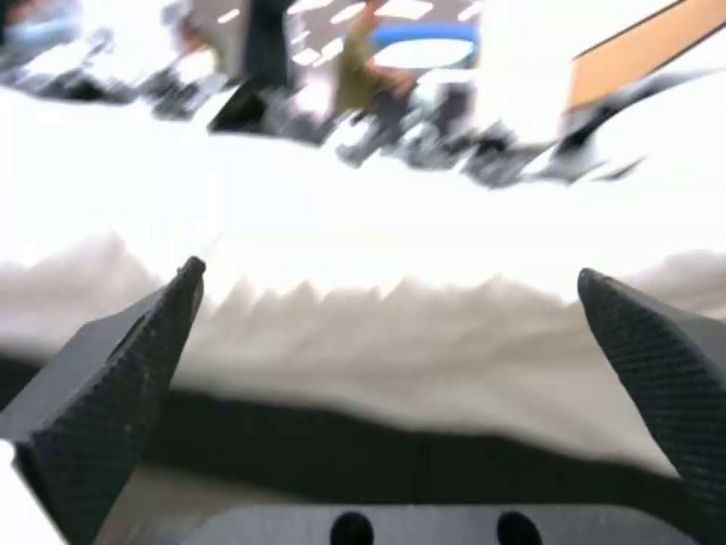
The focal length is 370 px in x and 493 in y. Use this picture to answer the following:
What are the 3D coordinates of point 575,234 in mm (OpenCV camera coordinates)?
(217, -29, 375)

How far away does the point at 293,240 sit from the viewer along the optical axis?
0.333 m

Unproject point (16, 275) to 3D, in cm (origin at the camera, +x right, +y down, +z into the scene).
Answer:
(-34.4, 0.3, 36.4)

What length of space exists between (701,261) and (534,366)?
18.0 cm

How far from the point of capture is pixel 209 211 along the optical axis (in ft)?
1.140

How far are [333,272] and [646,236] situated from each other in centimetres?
32.1

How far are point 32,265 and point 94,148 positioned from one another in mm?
105

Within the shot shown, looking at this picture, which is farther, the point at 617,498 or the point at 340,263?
the point at 617,498

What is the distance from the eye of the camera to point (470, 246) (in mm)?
351

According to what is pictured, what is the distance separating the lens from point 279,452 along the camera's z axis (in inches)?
18.97

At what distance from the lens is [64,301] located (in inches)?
14.72

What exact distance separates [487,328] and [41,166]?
459mm

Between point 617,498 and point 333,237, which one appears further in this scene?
point 617,498

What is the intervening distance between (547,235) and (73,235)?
1.543 ft

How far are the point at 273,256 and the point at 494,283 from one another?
21.0 centimetres

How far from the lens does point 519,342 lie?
384 mm

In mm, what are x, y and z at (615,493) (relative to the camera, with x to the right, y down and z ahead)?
(312, 207, 454)

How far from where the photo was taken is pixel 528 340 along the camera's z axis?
38.3 cm

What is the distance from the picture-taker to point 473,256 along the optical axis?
0.351m

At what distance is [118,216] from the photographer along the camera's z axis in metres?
0.359
